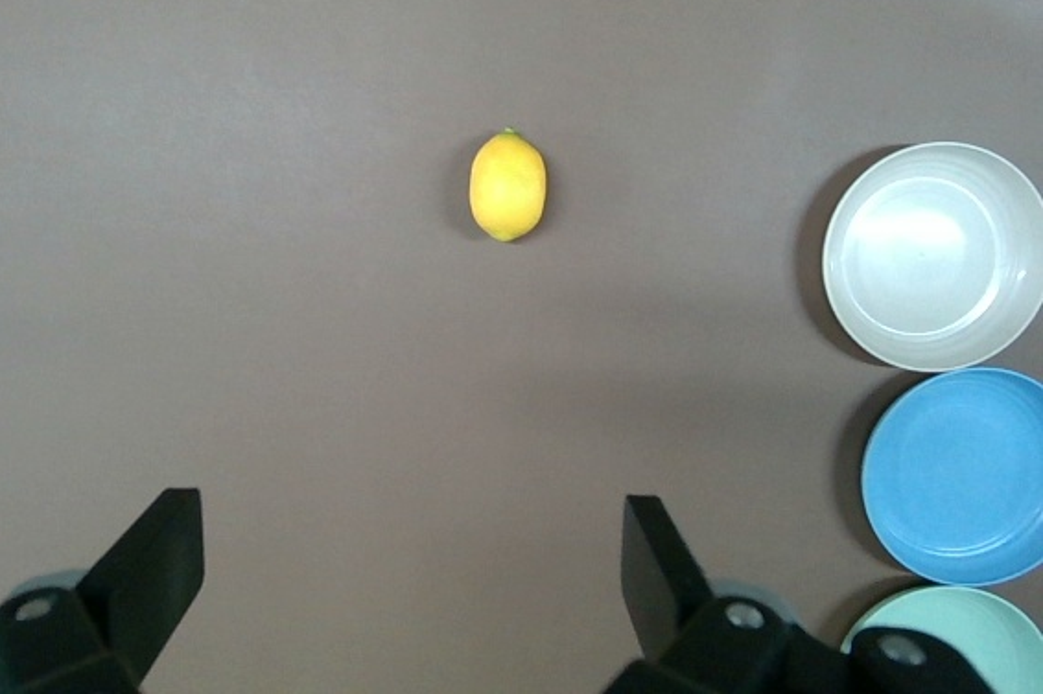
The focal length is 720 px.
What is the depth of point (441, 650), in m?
0.656
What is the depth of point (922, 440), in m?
0.634
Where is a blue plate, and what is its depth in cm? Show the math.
Location: (955, 450)
Endpoints: (952, 372), (952, 582)
Span in pixels = 582 − 372 = 210 px
Physical span ≈ 19.0 cm
Depth = focal length × physical span ÷ span in pixels = 720 × 19.0 ÷ 210 = 65.1 cm
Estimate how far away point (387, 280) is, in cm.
62.9
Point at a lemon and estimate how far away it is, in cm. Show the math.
Location: (509, 177)
Endpoints: (506, 129), (506, 240)
Span in pixels = 240 − 129 = 111 px
Physical span ≈ 9.1 cm
Depth = focal length × physical span ÷ span in pixels = 720 × 9.1 ÷ 111 = 59.0 cm
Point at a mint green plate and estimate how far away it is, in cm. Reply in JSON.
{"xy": [996, 637], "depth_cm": 64.2}
